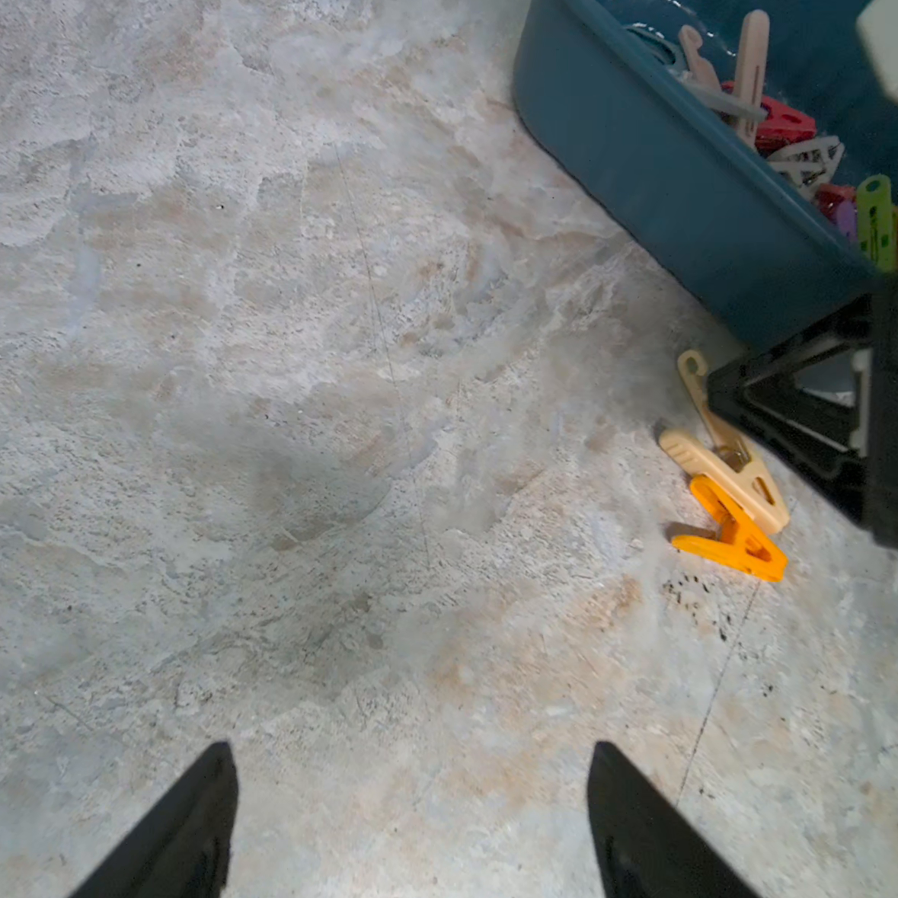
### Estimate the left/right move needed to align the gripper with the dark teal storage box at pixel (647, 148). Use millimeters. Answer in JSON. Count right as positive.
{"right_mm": 93}

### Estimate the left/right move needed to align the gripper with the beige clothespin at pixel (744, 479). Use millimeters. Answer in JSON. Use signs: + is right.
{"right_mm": 134}

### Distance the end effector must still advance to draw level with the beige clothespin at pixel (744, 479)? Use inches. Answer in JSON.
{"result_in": 4.7}

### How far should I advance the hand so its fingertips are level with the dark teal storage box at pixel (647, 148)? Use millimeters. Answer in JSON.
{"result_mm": 171}

